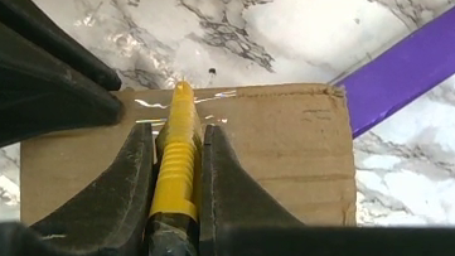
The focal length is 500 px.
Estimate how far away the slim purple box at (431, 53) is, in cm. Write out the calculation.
True size ≈ 3.9 cm
Edge pixels: (416, 30), (447, 77)
Size in pixels = √((447 − 416)² + (77 − 30)²) = 56 px
Depth = focal length × true size ÷ size in pixels = 500 × 3.9 ÷ 56 = 34.8 cm
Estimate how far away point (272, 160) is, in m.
0.21
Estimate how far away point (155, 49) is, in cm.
40.2
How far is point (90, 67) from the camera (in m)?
0.20
